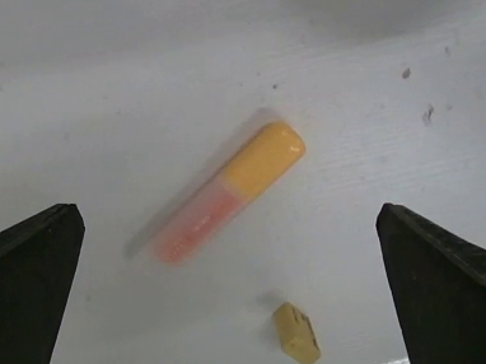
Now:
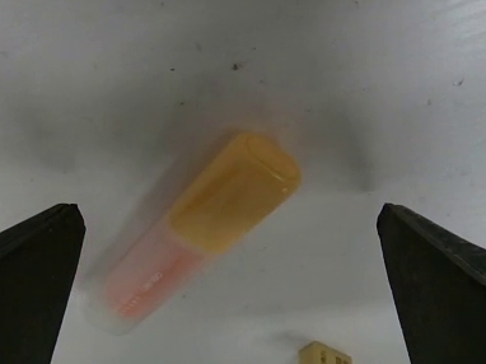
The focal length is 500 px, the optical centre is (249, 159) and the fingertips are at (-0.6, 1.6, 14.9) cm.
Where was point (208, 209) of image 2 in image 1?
[252, 164]
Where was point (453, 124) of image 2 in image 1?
[379, 128]
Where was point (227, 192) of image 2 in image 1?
[266, 153]
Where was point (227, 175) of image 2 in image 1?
[267, 142]
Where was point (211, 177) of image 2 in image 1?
[257, 144]
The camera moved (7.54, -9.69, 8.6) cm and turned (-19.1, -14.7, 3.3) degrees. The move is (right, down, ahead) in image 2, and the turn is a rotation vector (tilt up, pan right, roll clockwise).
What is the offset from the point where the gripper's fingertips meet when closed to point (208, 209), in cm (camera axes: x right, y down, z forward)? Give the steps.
Same point in image 1: (252, 164)
Lens distortion: small
Corrected for the turn = (252, 164) rotated by (19.1, 14.7, -3.3) degrees = (384, -17)
Shift in y = -17 − 209 = -226 px
Pixels from centre = -17 − 159 = -176 px
Depth = (focal length × move down − pixels from centre × move ahead) ÷ shift = (500 × (-9.69) − (-176) × 8.6) ÷ (-226) = (-4845 − (-1513.6)) ÷ (-226) = -3331.4 ÷ (-226) = 14.7 cm
Right of the camera = (x − centre x) × depth ÷ focal length = (208 − 249) × 14.7 ÷ 500 = -1.2 cm
Down from the camera = (y − centre y) × depth ÷ focal length = (209 − 159) × 14.7 ÷ 500 = 1.5 cm
From the fingertips = (right, down, depth) − fingertips = (-1.2, 1.5, 14.7) − (-0.6, 1.6, 14.9) = (-0.6, -0.1, -0.2) cm
Between the fingers? yes
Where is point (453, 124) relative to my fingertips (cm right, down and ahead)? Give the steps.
Same point in image 1: (379, 128)
Lens distortion: small
Corrected for the turn = (379, 128) rotated by (19.1, 14.7, -3.3) degrees = (542, -79)
Shift in y = -79 − 124 = -203 px
Pixels from centre = -79 − 159 = -238 px
Depth = (focal length × move down − pixels from centre × move ahead) ÷ shift = (500 × (-9.69) − (-238) × 8.6) ÷ (-203) = (-4845 − (-2046.8)) ÷ (-203) = -2798.2 ÷ (-203) = 13.8 cm
Right of the camera = (x − centre x) × depth ÷ focal length = (453 − 249) × 13.8 ÷ 500 = 5.6 cm
Down from the camera = (y − centre y) × depth ÷ focal length = (124 − 159) × 13.8 ÷ 500 = -1.0 cm
From the fingertips = (right, down, depth) − fingertips = (5.6, -1.0, 13.8) − (-0.6, 1.6, 14.9) = (6.2, -2.6, -1.1) cm
Between the fingers? no
